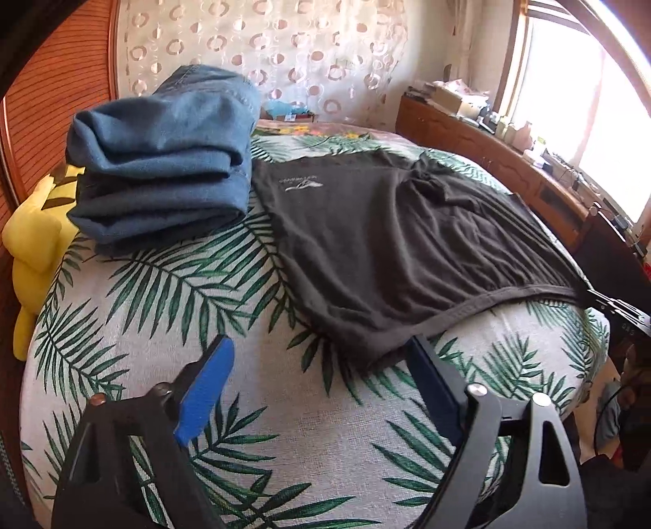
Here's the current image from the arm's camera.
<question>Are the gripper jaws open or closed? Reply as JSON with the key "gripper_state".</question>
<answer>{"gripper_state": "open"}</answer>
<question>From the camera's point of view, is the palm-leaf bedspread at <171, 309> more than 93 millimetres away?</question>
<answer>Yes</answer>
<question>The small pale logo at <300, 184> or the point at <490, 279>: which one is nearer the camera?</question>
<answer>The point at <490, 279></answer>
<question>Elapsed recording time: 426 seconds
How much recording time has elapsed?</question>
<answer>The elapsed recording time is 426 seconds.</answer>
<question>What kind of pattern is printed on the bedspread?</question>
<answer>It has green palm leaves on a pale background.</answer>
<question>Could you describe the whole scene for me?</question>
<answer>A bed with a leafy cover has folded blue denim and a dark garment lying on it, with a yellow plush off to the left. A wooden surface cluttered with small items runs beneath a bright window on the right. Black gripper parts are visible at the bottom and right edges of the view.</answer>
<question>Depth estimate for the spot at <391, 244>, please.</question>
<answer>187 millimetres</answer>
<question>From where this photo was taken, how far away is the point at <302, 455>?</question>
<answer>93 millimetres</answer>
